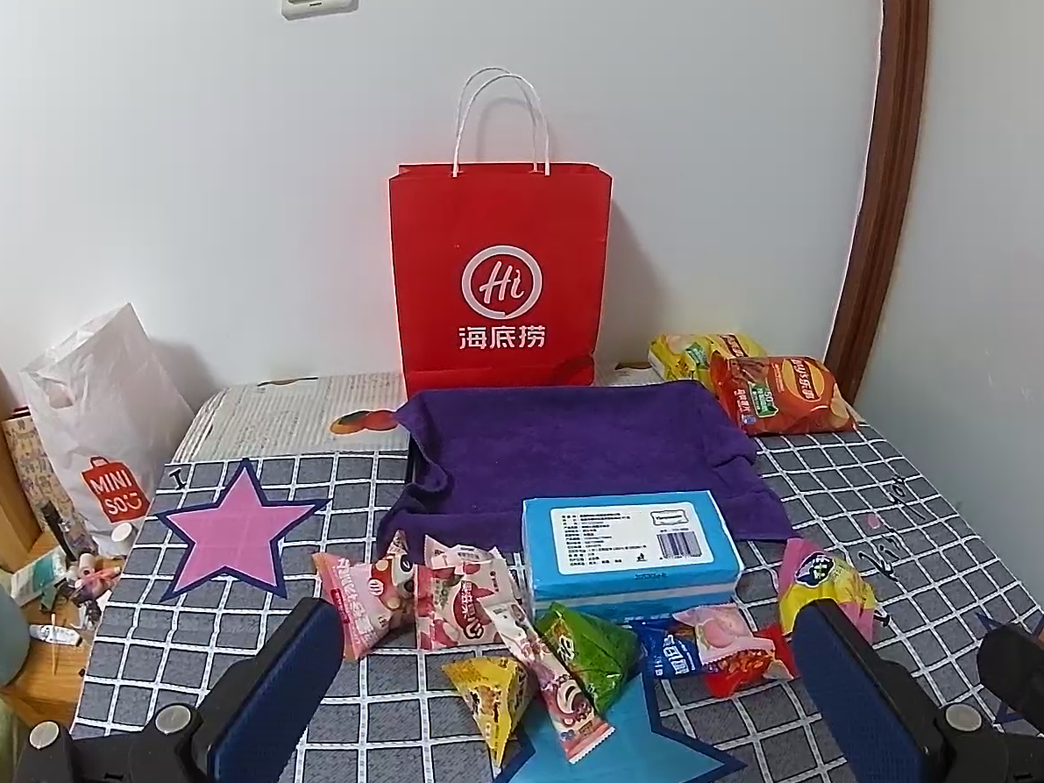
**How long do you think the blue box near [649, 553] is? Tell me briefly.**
It measures roughly 0.156 m.

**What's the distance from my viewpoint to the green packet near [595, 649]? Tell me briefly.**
Roughly 0.329 m.

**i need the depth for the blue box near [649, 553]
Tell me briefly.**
I'd say 0.381 m.

